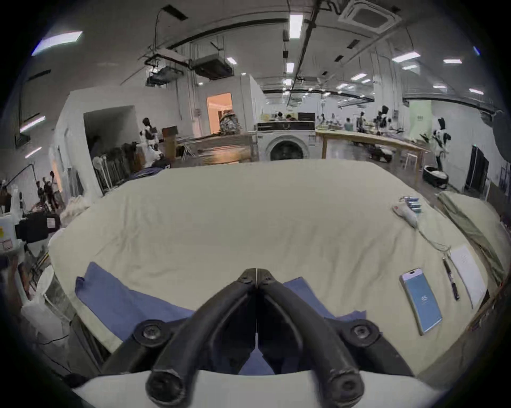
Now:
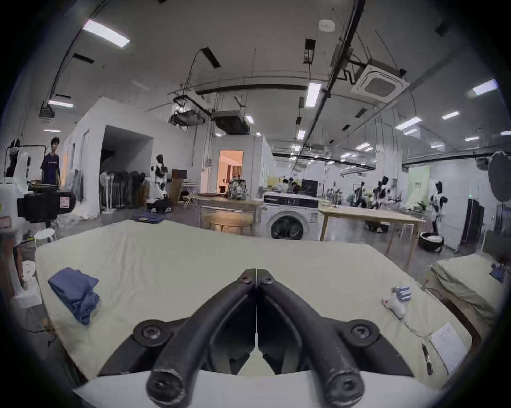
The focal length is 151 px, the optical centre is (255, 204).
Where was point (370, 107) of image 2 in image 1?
[363, 38]
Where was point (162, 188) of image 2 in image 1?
[156, 149]
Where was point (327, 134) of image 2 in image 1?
[319, 65]
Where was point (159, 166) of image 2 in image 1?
[147, 129]
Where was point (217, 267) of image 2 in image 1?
[217, 190]
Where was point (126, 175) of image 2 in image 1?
[117, 150]
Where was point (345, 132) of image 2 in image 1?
[338, 63]
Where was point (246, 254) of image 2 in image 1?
[245, 176]
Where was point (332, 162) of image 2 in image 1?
[328, 94]
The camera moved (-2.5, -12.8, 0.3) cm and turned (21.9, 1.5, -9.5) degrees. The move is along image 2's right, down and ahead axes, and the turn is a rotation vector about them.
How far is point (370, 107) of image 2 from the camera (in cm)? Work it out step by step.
Match in image 1: (363, 38)
Lens distortion: too large to triangulate
Depth ≈ 476.7 cm
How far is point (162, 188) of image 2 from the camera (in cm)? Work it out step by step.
Match in image 1: (156, 149)
Lens distortion: too large to triangulate
Depth ≈ 358.7 cm
